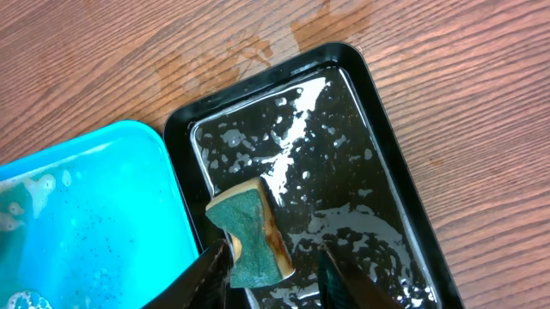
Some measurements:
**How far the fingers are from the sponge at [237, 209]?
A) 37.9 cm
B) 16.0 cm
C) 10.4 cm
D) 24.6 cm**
B

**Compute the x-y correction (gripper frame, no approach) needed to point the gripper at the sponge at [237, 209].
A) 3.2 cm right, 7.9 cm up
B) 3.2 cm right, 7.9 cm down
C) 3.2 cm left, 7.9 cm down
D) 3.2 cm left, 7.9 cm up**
C

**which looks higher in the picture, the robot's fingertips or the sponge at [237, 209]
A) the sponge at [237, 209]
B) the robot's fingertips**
A

